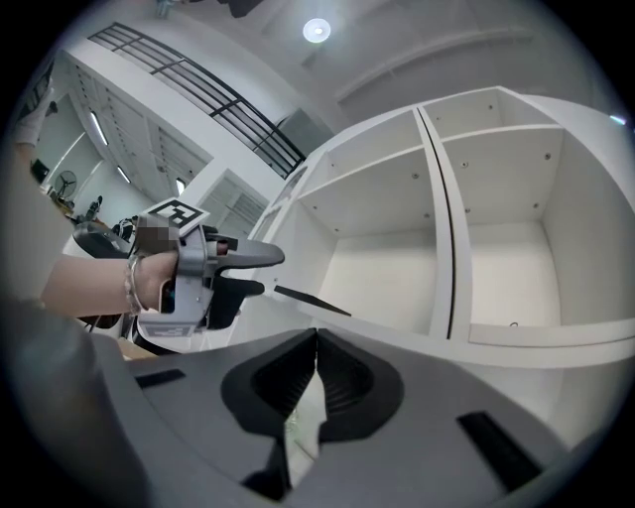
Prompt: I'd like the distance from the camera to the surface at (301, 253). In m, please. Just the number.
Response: 0.484

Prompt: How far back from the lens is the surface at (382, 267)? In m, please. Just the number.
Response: 0.423

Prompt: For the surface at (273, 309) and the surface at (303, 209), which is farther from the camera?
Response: surface at (303, 209)

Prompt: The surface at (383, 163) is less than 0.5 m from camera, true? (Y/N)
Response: Y

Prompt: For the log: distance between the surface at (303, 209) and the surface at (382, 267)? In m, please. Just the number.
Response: 0.315

